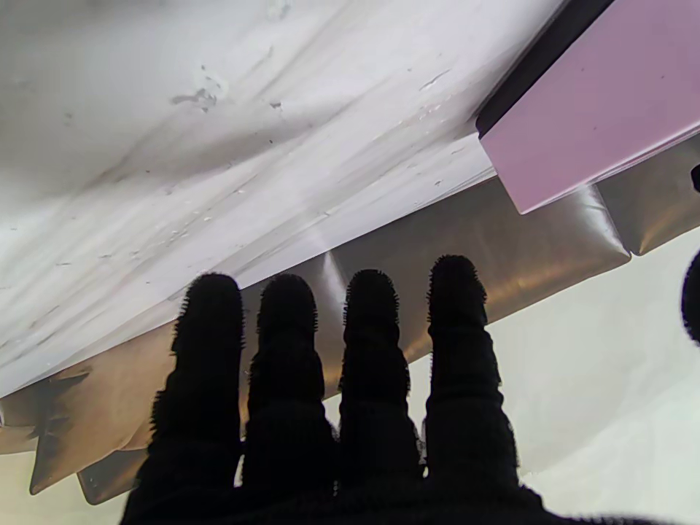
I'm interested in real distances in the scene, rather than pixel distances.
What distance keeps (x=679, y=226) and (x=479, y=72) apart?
21.76 inches

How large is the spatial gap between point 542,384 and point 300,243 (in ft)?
1.201

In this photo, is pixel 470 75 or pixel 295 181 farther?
pixel 295 181

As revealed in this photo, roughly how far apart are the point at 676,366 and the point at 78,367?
788 millimetres

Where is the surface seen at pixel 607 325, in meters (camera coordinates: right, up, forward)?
(0.355, -0.087, 0.534)

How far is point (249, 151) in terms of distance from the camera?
0.596 ft

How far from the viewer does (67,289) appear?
246 millimetres

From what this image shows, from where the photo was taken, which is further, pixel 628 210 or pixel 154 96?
pixel 628 210

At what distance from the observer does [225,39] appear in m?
0.115

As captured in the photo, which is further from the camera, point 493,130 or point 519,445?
point 519,445

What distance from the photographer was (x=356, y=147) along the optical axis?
23.2cm

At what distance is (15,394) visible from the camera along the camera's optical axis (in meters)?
0.500

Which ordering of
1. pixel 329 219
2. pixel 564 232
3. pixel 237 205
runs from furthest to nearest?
pixel 564 232, pixel 329 219, pixel 237 205

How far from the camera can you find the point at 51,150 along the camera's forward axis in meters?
0.127

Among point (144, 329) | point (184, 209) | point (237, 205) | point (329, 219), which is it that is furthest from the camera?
point (144, 329)

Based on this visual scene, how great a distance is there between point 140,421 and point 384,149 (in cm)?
45.7

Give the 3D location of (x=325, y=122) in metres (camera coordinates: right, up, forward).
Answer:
(-0.011, 0.066, 0.187)

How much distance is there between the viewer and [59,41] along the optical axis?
9.4 cm

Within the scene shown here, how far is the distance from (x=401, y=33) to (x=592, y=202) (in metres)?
0.535

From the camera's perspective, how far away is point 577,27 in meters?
0.178

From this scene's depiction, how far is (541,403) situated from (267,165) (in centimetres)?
48.0

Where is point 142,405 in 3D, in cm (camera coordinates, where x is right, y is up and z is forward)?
(-25.8, -17.7, 50.1)

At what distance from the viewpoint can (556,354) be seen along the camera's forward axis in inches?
20.58
